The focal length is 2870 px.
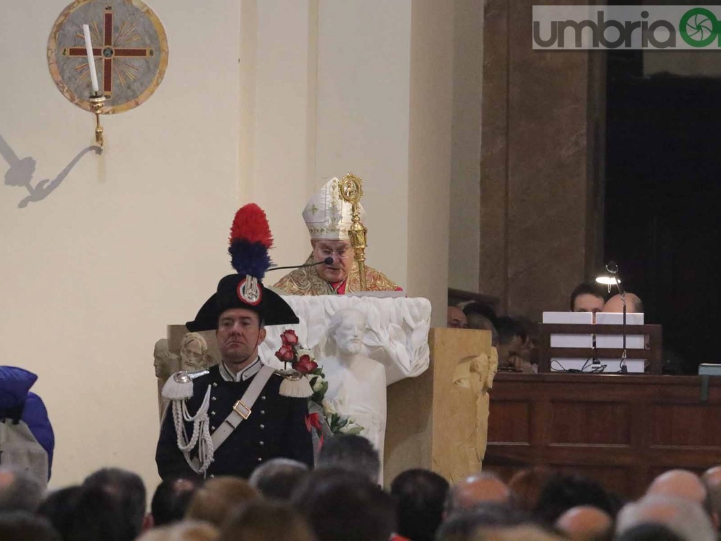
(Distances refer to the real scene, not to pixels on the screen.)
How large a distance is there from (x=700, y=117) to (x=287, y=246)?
9.09 metres

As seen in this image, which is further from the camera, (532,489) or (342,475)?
(532,489)

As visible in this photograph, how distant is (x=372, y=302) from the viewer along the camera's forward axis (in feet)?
40.6

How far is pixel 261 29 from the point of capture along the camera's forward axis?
59.0ft

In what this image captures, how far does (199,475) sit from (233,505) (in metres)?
4.02

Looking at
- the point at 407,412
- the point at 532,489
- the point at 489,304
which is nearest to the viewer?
the point at 532,489

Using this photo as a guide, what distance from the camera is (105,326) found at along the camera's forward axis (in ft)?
56.8

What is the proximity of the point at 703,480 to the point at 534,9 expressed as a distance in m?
18.2

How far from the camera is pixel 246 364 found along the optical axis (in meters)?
10.6

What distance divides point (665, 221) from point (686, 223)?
7.8 inches

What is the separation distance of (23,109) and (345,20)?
214 centimetres

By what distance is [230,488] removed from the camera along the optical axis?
6.28 metres

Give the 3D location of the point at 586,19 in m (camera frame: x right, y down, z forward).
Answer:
(1.98, -2.19, 25.12)

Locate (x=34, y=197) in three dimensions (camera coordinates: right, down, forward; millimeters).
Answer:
(-1982, -445, 17411)

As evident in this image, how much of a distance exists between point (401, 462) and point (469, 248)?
40.2ft

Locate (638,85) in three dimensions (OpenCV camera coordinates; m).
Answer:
(2.51, -1.67, 25.97)

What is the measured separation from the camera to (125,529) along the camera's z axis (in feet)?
21.4

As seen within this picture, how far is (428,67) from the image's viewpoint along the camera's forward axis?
19175 millimetres

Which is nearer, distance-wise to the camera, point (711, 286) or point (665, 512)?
point (665, 512)

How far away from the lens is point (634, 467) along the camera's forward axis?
16.0 meters

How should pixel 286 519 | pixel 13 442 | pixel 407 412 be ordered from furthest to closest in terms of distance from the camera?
pixel 407 412
pixel 13 442
pixel 286 519

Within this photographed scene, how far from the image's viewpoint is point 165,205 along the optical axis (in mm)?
17431

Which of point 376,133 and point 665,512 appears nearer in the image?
point 665,512
